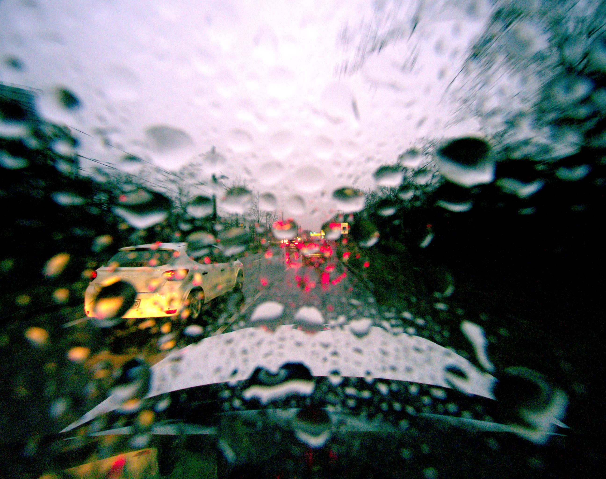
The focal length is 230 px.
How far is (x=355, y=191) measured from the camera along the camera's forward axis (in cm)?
3519

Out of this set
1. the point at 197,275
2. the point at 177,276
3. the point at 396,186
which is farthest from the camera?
the point at 396,186

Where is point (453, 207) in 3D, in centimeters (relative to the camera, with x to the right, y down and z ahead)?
(659, -136, 1021)

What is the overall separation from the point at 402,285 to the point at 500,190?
6.35 m

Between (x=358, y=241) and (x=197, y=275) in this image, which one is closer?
(x=197, y=275)

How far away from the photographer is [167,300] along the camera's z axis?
345 cm

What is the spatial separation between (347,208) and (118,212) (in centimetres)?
3494

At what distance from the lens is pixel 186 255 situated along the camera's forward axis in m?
3.95

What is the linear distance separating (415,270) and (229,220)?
23.6m

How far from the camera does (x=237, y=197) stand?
74.4 feet

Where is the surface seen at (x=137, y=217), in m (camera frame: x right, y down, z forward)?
(-17.34, -2.05, 23.10)

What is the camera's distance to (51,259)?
23.8 metres

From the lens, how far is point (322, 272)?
13.7 meters

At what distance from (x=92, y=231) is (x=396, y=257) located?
46.4m

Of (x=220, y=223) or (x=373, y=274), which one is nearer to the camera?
(x=373, y=274)

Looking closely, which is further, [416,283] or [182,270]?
[416,283]

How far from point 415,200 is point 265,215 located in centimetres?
2410

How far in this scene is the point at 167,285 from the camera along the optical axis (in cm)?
348

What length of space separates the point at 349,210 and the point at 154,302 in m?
34.2

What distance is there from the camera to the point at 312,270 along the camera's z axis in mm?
13668

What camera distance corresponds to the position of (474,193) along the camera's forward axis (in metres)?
10.2

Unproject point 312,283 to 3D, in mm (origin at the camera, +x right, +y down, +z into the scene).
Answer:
(315, 2664, 13597)

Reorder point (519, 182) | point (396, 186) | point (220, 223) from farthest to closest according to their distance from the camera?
1. point (220, 223)
2. point (396, 186)
3. point (519, 182)
